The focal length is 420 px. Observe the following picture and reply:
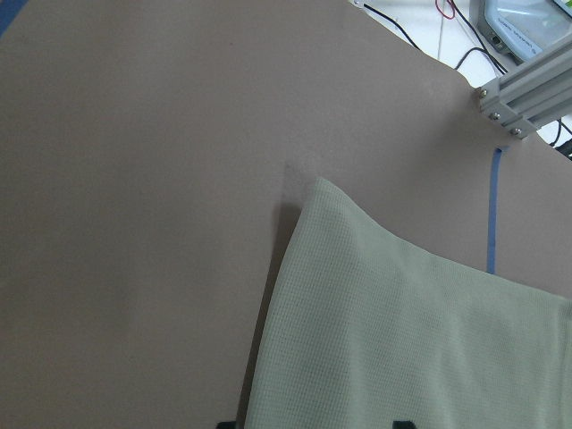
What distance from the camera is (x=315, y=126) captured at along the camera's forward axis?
1.036 ft

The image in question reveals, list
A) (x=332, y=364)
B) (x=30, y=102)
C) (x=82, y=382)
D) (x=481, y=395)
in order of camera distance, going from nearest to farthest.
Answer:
(x=82, y=382), (x=30, y=102), (x=332, y=364), (x=481, y=395)

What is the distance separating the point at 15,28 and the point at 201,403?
0.761 feet

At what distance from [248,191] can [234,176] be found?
0.53 inches

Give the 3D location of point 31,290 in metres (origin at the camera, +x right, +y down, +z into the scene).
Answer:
(-0.123, 0.035, 0.200)

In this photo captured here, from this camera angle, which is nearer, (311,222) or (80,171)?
(80,171)

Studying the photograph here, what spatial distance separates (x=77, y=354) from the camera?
7.94 inches

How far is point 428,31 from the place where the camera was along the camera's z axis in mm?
615

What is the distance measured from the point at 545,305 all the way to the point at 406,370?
18.5 cm

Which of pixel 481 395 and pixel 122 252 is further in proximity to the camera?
pixel 481 395

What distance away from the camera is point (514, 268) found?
0.379 meters

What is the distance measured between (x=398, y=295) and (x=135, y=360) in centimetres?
18.5

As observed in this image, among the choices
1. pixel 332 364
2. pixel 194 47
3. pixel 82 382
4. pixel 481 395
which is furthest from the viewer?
pixel 481 395

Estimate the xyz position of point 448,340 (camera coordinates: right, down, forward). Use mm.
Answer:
(123, 94, 316)

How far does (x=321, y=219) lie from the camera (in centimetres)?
29.0

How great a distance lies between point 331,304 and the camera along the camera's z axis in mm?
276

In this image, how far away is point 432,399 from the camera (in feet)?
0.959

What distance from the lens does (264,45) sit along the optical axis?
1.034 feet

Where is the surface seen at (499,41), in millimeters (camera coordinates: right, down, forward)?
(350, -289, 681)

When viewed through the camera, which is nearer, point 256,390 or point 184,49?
point 256,390

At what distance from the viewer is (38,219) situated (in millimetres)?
211

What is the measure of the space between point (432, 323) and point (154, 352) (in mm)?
203

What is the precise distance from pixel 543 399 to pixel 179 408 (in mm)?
307
